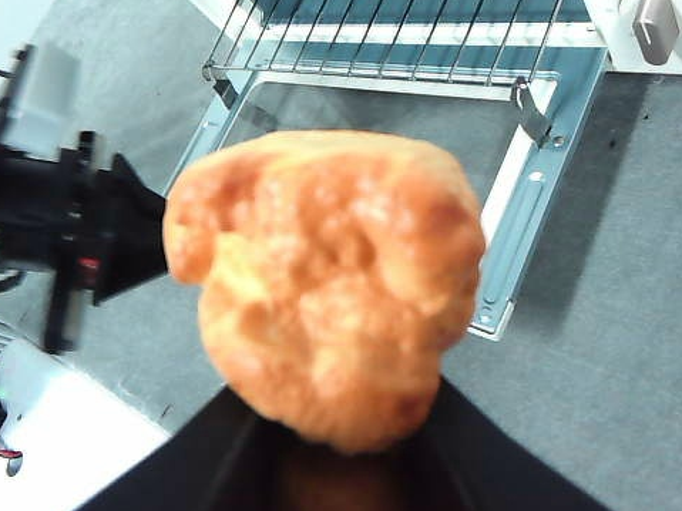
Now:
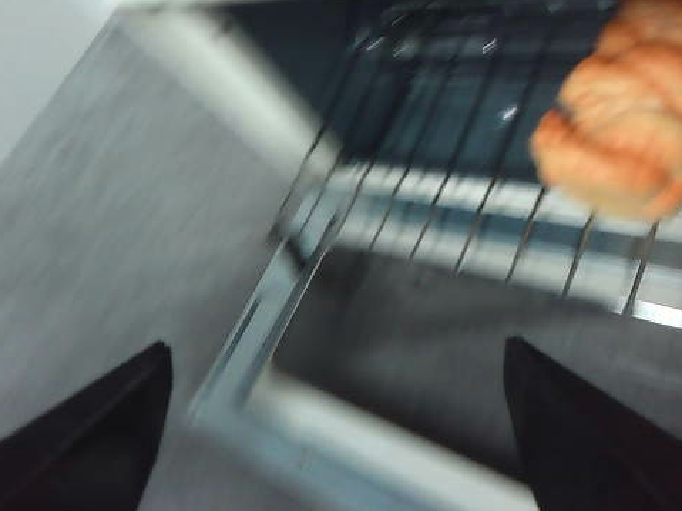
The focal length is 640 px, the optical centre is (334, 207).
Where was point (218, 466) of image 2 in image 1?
hidden
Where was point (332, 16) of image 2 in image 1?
out of view
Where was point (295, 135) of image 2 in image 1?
out of view
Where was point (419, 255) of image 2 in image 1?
[327, 90]
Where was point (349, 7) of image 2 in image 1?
out of view
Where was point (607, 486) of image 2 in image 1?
on the gripper
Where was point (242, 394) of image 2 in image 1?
hidden
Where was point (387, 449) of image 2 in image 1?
hidden
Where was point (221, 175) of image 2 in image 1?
[188, 49]
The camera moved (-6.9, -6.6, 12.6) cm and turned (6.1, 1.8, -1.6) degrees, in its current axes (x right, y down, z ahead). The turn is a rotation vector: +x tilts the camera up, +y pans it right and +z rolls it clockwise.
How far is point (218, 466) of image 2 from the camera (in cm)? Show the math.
Match in image 1: hidden, so can't triangulate
Estimated depth: about 37.3 cm
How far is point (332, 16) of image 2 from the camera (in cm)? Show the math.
Match in image 1: out of view, so can't triangulate
Estimated depth: about 36.7 cm
